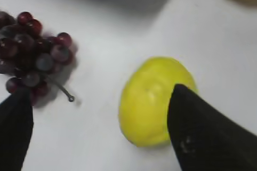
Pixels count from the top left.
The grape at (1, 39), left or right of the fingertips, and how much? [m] 0.085 m to the left
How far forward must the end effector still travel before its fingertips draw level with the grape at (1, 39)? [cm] 12.0 cm
